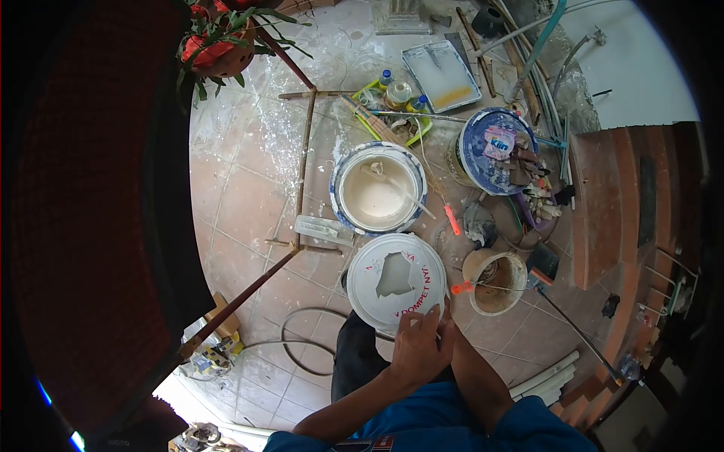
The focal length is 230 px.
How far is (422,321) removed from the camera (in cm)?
29.1

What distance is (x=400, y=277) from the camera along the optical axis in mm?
476

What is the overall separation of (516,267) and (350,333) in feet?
2.597

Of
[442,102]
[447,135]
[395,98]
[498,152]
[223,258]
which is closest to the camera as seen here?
[498,152]

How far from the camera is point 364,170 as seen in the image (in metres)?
0.628

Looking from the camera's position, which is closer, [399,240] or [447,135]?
[399,240]

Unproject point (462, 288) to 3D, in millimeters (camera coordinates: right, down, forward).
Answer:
(327, 178, 694)

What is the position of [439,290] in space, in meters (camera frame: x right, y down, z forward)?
(0.136, 0.100, 0.387)

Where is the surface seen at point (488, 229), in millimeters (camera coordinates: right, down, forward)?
(549, -18, 904)

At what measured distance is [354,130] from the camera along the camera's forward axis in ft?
3.293

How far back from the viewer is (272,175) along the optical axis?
3.503 feet

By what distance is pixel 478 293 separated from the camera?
3.402 ft

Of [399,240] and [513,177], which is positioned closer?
[399,240]

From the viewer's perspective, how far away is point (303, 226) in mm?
1020

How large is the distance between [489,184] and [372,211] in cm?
40.0

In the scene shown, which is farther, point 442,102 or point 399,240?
point 442,102

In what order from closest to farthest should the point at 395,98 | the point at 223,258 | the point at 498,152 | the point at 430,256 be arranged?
the point at 430,256, the point at 498,152, the point at 395,98, the point at 223,258

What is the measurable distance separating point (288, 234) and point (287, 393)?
54.33 inches

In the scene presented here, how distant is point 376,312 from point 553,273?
1276 millimetres

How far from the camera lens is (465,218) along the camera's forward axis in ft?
3.335

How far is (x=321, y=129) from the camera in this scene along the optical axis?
101.3 centimetres

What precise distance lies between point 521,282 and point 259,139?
1.453 m

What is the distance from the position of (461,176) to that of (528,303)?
3.209ft
